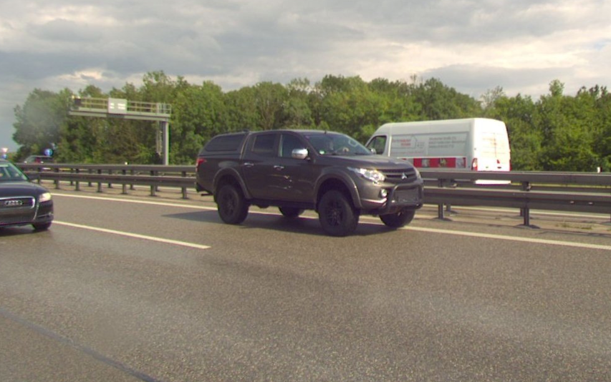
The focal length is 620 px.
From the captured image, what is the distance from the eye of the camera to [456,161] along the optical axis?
17.0 m

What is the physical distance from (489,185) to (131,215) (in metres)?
8.49

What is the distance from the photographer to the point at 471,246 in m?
9.33

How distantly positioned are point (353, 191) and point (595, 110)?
53.7m

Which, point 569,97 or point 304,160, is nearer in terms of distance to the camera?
point 304,160

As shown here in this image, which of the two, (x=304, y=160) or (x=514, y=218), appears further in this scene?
(x=514, y=218)

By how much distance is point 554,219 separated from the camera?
12883 mm

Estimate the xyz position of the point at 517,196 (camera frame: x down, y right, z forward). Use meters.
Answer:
(0.10, 3.92, 11.17)

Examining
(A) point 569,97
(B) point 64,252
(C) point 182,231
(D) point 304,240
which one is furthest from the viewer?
(A) point 569,97

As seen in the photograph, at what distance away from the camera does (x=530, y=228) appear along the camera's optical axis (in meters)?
11.2

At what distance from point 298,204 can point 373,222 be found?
1.59 m

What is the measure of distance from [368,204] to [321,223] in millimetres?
866

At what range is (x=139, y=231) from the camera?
1191 cm

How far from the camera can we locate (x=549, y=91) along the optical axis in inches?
2455

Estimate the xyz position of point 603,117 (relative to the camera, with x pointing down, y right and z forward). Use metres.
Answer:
(-6.48, 27.11, 53.78)

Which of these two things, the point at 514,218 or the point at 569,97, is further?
the point at 569,97

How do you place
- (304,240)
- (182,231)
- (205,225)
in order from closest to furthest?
1. (304,240)
2. (182,231)
3. (205,225)

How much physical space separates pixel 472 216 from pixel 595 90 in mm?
54706

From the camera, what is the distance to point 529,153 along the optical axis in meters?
15.4

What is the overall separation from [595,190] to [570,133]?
3.12m

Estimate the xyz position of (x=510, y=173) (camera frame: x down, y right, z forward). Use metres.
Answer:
(-0.38, 4.55, 13.43)

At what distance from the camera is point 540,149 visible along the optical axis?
1517 centimetres

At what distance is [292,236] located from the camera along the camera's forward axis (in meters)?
10.8
